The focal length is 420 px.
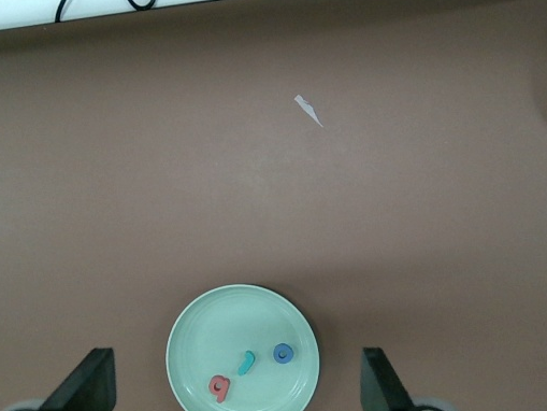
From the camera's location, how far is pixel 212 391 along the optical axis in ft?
1.806

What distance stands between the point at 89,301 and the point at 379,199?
0.417 meters

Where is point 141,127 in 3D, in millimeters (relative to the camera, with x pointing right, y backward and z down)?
(-181, -564, -107)

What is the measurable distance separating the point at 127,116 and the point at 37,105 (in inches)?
5.25

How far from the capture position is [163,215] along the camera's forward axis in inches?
22.16

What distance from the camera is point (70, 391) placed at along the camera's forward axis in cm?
11.9

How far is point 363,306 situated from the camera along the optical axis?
0.547 meters

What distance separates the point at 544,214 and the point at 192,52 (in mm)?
505

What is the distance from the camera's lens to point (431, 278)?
54.1 centimetres

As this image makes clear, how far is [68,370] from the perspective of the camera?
22.50 inches

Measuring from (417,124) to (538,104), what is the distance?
0.154 m

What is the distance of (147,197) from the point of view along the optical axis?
1.851 ft

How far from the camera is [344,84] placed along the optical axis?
0.547 m

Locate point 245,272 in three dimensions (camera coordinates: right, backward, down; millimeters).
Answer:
(-37, -556, 89)

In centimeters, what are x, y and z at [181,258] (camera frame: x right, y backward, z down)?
(-12.5, -56.2, 7.2)

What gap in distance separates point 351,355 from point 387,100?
336 mm

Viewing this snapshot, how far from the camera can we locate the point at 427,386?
0.541 m

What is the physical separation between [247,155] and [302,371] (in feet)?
0.955
